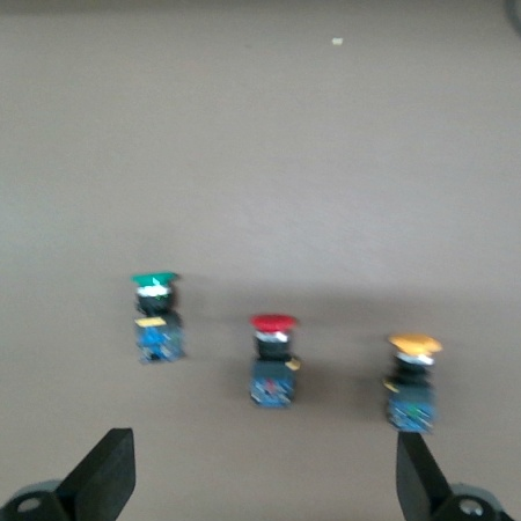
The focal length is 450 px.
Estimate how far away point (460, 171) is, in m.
0.397
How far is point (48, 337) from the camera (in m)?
0.431
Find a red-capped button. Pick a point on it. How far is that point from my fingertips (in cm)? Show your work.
Where the fingertips would meet: pixel (269, 442), depth ≈ 16.4 cm
Red-capped button: pixel (266, 323), depth ≈ 38.8 cm
Ahead = object depth − fingertip depth = 38.8 − 16.4 = 22.4 cm
Right of the fingertips ≈ -1.7 cm
Down from the fingertips ≈ -2.2 cm
Distance = √(ahead² + right² + down²) = √(22.4² + (-1.7)² + (-2.2)²) = 22.6 cm
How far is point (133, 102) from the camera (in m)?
0.413
